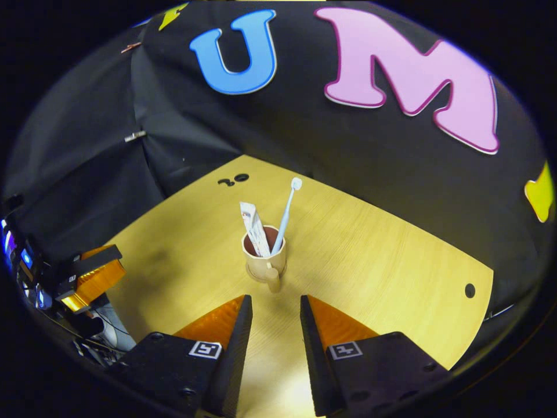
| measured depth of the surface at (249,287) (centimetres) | 35.8 |
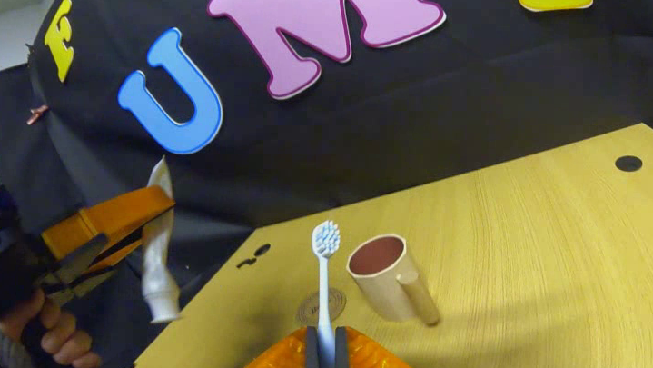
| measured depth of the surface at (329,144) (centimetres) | 60.0 |
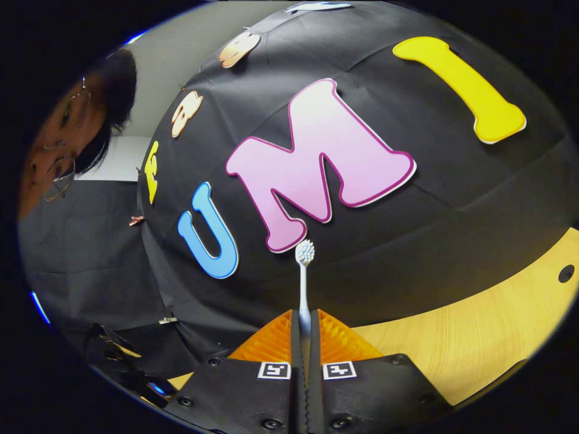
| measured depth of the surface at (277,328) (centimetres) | 10.2 |
